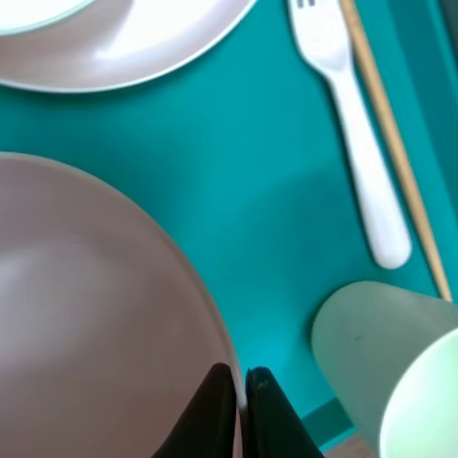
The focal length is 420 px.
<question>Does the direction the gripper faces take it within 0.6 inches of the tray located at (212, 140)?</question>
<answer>No.</answer>
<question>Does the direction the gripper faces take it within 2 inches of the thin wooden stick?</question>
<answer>No.</answer>
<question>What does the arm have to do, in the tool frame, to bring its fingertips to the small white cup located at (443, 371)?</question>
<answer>Right by 3.8 inches / down by 2.9 inches / forward by 3.2 inches.</answer>
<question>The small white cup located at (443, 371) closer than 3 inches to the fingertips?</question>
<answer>No.</answer>
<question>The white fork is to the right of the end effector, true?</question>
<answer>Yes.</answer>
